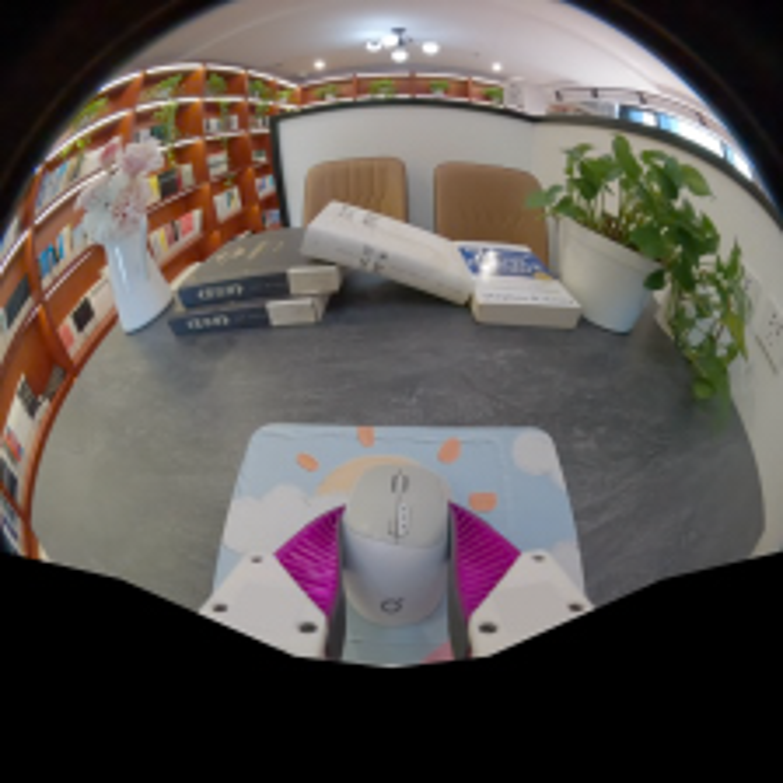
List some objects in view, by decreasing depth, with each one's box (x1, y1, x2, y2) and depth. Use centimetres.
- brown chair: [304, 157, 409, 227]; 98.1 cm
- brown chair: [433, 161, 549, 266]; 80.6 cm
- thick book: [458, 241, 580, 329]; 35.7 cm
- thick book: [178, 227, 343, 308]; 34.4 cm
- thick book: [168, 297, 329, 336]; 34.2 cm
- thick book: [301, 199, 472, 304]; 34.1 cm
- white flower vase: [559, 217, 661, 332]; 28.8 cm
- light blue mouse pad: [213, 423, 584, 664]; 21.0 cm

